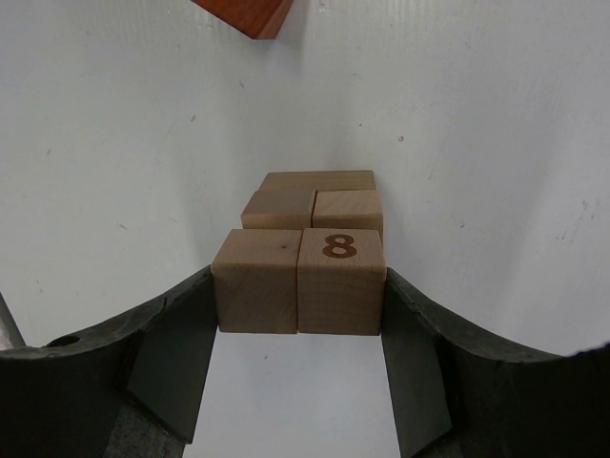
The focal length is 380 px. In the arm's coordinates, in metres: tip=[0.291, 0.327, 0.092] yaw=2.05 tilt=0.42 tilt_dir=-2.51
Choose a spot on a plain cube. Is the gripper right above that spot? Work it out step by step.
Plain cube: at (287, 209)
Spot straight below the gripper: (299, 273)
Offset right in the picture ~ -0.007 m
Offset up in the picture ~ 0.017 m
Picture right, in the arm's axes = (cos(yaw), sin(yaw)) = (cos(2.05), sin(2.05)) = (-0.461, 0.887)
Picture up, in the arm's axes = (-sin(yaw), cos(yaw)) = (-0.887, -0.461)
Move = offset right * picture right + offset up * picture up = -0.007 * (-0.461, 0.887) + 0.017 * (-0.887, -0.461) = (-0.012, -0.014) m
Goal = tip + move = (0.291, 0.327) + (-0.012, -0.014) = (0.279, 0.313) m
Length of the move = sqrt((-0.012)**2 + (-0.014)**2) = 0.018 m
Lined up (within 0.02 m)? 0.018 < 0.02, so yes
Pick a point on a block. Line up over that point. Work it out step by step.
Block: at (341, 269)
Spot straight below the gripper: (299, 273)
Offset right in the picture ~ 0.017 m
Offset up in the picture ~ 0.014 m
Picture right, in the arm's axes = (cos(yaw), sin(yaw)) = (cos(2.05), sin(2.05)) = (-0.461, 0.887)
Picture up, in the arm's axes = (-sin(yaw), cos(yaw)) = (-0.887, -0.461)
Move = offset right * picture right + offset up * picture up = 0.017 * (-0.461, 0.887) + 0.014 * (-0.887, -0.461) = (-0.020, 0.009) m
Goal = tip + move = (0.291, 0.327) + (-0.020, 0.009) = (0.271, 0.336) m
Length of the move = sqrt((-0.020)**2 + 0.009**2) = 0.022 m
Lined up before the move (within 0.02 m)? 0.022 >= 0.02, so no
